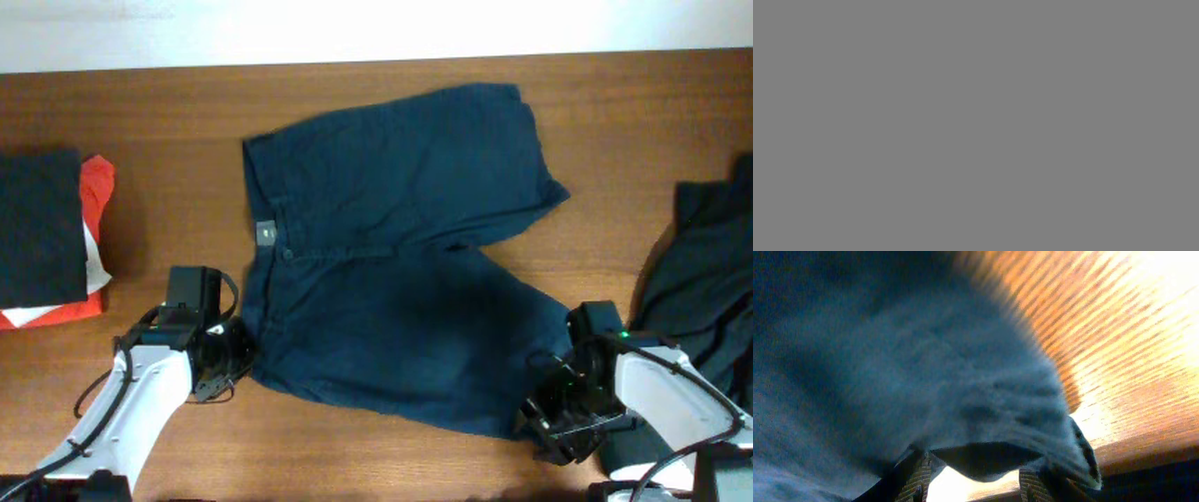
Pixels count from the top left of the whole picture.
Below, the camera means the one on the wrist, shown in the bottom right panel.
(1) What's the depth of the leg hem at column 1004, row 450 in this frame? Answer in metres. No need to be exact.
Solution: Around 0.09m.
(2) Should you shift left or right to be lined up with the leg hem at column 1004, row 450?
Solution: Right.
